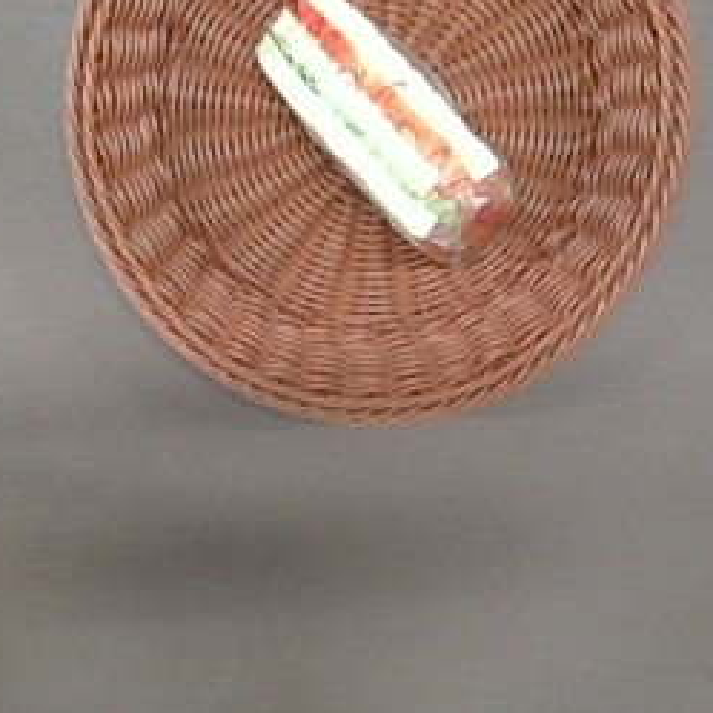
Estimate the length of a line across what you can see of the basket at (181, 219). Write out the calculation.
Physical size ≈ 29.1 cm
Edges: (67, 105), (691, 105)
Size in the image = 691 - 67 = 624 px
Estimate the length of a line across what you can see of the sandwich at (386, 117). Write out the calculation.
Physical size ≈ 5.1 cm
Edges: (338, 161), (427, 80)
Size in the image = √((427 - 338)² + (161 - 80)²) = 120 px
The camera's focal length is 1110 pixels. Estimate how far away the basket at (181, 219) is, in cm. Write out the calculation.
Depth = focal length · physical size / size in the image = 1110 · 29.1 / 624 = 51.8 cm
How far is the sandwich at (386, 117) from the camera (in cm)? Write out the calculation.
Depth = focal length · physical size / size in the image = 1110 · 5.1 / 120 = 47.2 cm
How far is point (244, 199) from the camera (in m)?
0.574
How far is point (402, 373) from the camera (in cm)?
57.7
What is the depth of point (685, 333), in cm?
60.6
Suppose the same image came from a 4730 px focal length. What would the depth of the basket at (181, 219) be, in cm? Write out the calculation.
Depth = focal length · physical size / size in the image = 4730 · 29.1 / 624 = 220.6 cm
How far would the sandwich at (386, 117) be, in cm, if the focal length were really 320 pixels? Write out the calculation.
Depth = focal length · physical size / size in the image = 320 · 5.1 / 120 = 13.6 cm
